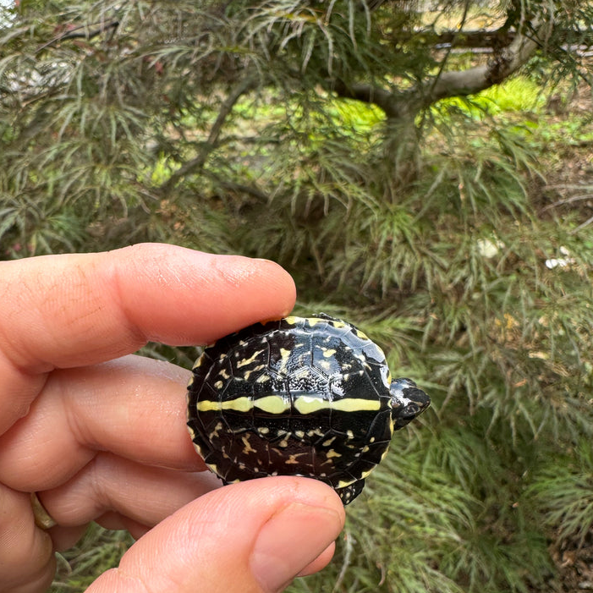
Depth-wise, which is further back, the spot at pixel (449,556) or the turtle shell at pixel (293,403)? Use a full sentence.

Seen from the camera, of the spot at pixel (449,556) and the turtle shell at pixel (293,403) the further one is the spot at pixel (449,556).

Along the viewing direction, how far away is the spot at pixel (286,365)? Report lengths in metres. Answer in a sentence.

The distance between the camera and the spot at pixel (286,365) comes out to 0.11 meters.

Camera distance of the spot at pixel (410,154)? Report lengths in metres. Use a full sentence.

From the look of it, the spot at pixel (410,154) is 0.16 meters from the camera.

Say the depth of the spot at pixel (51,322). Report lengths in metres. Use a full sentence.

The z-distance from the camera to the spot at pixel (51,322) is 0.11 meters.

What's the straight distance from the turtle shell at pixel (293,403) over to the spot at pixel (410,154)? Report lengths in metres. Use a full sentence.

In the real scene, the turtle shell at pixel (293,403) and the spot at pixel (410,154) are separated by 0.07 meters, point to point.

